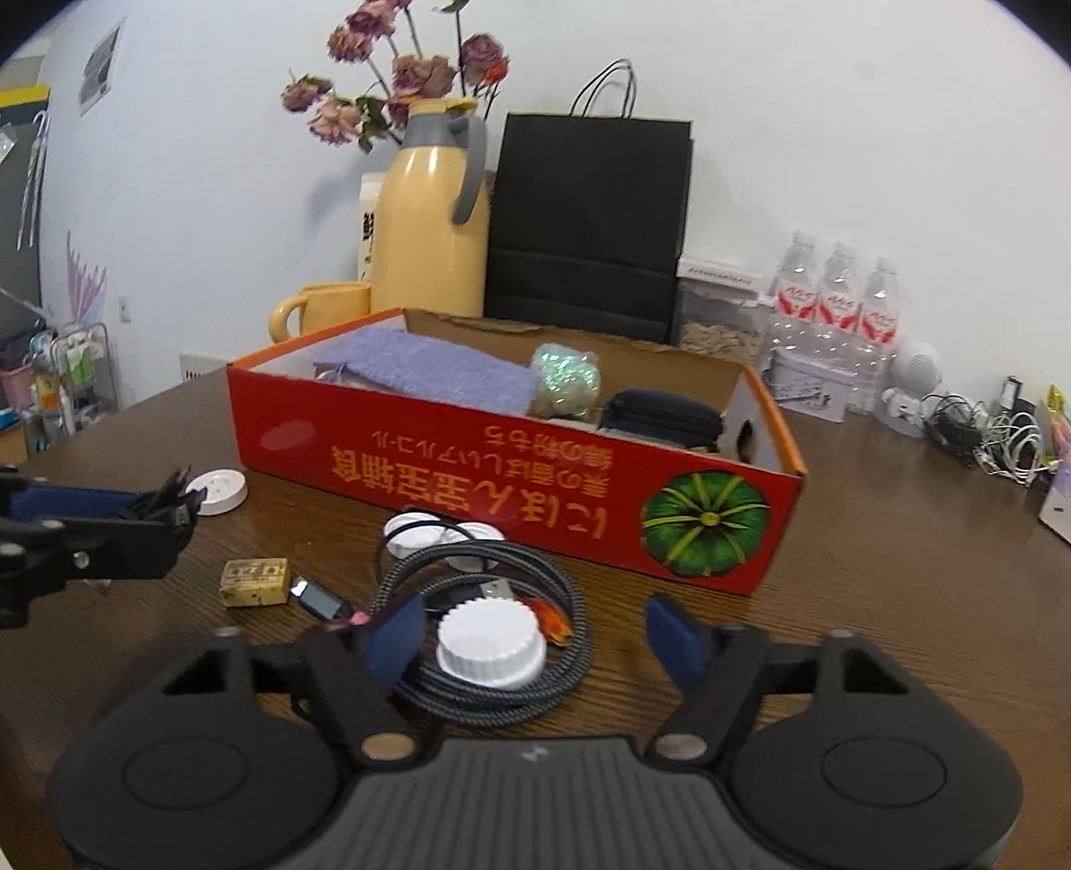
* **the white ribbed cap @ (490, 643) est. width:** 40 millimetres
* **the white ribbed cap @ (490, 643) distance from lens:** 170 millimetres
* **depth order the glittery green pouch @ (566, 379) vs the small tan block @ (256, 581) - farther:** The glittery green pouch
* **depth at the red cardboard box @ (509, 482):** 239 millimetres
